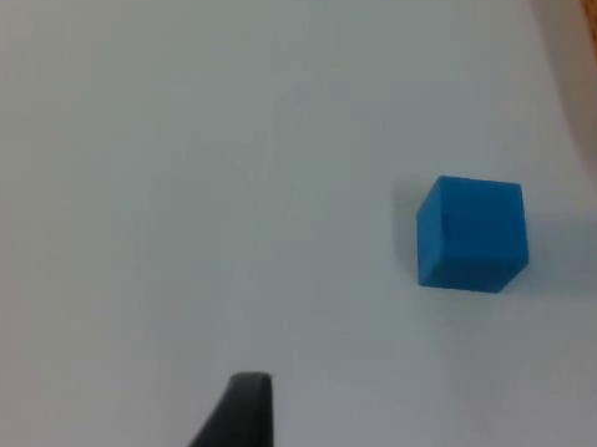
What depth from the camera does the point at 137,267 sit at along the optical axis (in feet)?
1.443

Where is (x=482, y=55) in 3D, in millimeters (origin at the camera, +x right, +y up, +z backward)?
(131, 120, -546)

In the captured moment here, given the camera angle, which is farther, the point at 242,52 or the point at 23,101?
the point at 242,52

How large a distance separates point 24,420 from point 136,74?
0.745 feet

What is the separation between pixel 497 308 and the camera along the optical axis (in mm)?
459

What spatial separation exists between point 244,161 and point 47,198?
4.73 inches

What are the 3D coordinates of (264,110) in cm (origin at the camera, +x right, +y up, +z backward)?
(-2.2, 7.5, -50.1)

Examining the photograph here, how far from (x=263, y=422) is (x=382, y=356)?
1.134 ft

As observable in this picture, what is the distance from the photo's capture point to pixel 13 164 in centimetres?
45.8

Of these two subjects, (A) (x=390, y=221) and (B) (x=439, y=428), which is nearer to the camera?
(B) (x=439, y=428)

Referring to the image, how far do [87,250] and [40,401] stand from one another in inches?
3.45

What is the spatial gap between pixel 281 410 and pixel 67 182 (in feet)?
0.606

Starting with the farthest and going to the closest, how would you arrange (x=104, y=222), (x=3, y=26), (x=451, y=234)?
(x=3, y=26), (x=104, y=222), (x=451, y=234)

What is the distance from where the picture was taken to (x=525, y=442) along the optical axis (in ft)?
1.396

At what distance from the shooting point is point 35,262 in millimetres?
433

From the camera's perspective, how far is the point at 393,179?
1.607 ft

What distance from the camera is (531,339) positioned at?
45.3 cm

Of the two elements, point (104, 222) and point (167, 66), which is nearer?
point (104, 222)

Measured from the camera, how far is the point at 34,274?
429mm

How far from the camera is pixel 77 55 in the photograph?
499mm

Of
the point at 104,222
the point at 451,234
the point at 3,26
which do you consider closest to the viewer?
the point at 451,234

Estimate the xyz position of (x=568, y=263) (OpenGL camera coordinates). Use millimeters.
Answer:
(168, -25, -479)

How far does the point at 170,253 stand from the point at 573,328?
0.800ft
